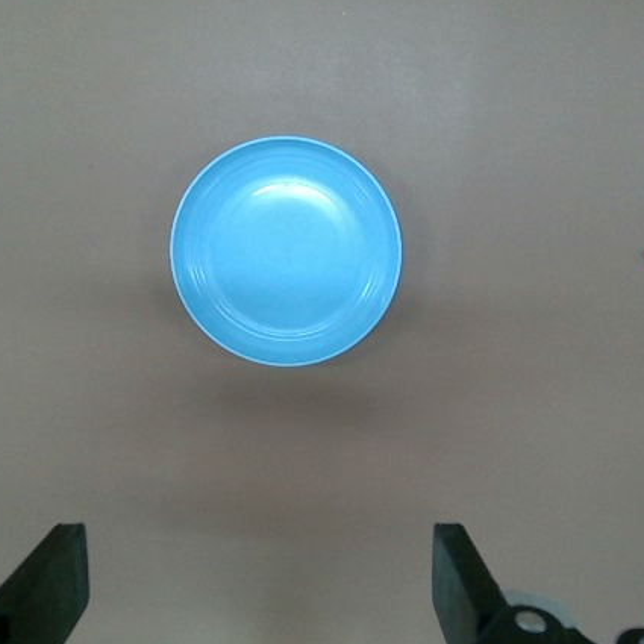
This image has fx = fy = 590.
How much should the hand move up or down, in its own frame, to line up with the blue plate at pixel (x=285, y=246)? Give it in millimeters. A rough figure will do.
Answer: 91 mm up
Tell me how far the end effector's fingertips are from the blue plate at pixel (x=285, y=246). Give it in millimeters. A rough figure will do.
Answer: roughly 374 mm
